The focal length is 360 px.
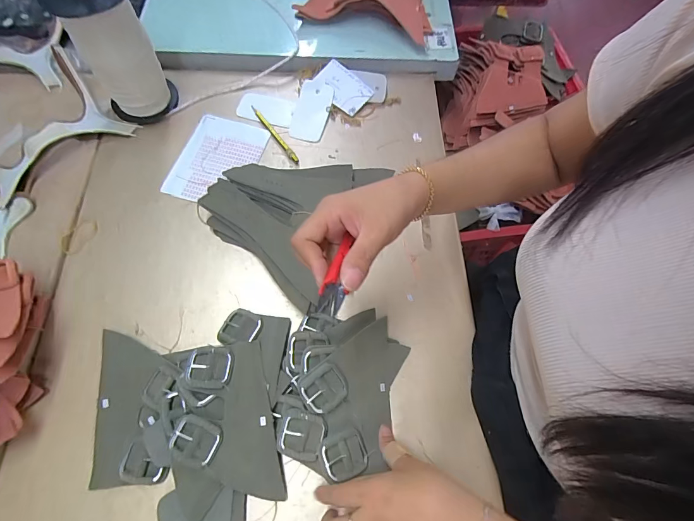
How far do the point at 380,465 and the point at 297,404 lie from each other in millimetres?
107

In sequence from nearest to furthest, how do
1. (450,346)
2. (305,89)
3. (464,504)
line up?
(464,504), (450,346), (305,89)

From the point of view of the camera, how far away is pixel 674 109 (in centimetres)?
18.1

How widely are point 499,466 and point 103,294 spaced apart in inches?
19.85

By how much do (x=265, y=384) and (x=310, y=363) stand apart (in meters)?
0.05

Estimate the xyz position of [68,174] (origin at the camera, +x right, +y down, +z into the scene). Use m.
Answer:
(-0.394, -0.122, 0.504)

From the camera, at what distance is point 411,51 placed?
1.939 ft

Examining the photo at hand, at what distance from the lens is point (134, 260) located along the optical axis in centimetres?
46.1

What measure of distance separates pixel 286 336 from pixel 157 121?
0.40 metres

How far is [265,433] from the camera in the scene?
1.220 feet

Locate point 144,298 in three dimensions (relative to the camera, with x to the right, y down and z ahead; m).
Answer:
(-0.254, 0.048, 0.446)

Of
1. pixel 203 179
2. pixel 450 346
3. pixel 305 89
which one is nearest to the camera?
pixel 450 346

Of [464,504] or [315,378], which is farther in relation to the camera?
[315,378]

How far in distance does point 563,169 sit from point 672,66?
183mm

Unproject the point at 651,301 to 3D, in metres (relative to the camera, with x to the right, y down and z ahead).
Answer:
(0.163, 0.022, 0.191)

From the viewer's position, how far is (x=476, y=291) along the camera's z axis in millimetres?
484

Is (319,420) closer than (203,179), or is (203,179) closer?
(319,420)

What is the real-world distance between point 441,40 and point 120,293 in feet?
2.07

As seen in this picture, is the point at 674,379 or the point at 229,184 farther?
the point at 229,184

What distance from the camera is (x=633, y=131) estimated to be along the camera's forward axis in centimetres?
19.8

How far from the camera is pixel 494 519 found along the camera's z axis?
274 mm

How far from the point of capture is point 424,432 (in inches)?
15.56

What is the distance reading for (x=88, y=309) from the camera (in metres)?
0.44
